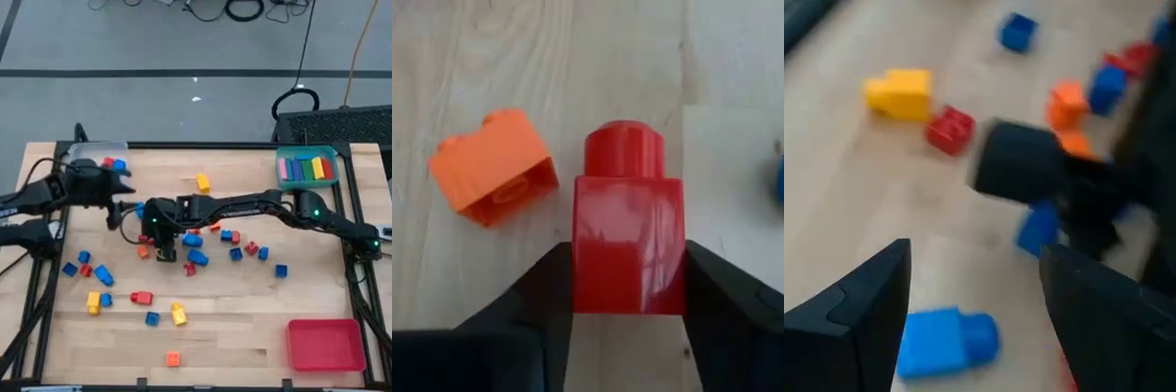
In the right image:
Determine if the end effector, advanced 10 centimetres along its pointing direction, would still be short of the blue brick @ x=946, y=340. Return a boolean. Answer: False
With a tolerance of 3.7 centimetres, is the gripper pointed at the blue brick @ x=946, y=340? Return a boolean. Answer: False
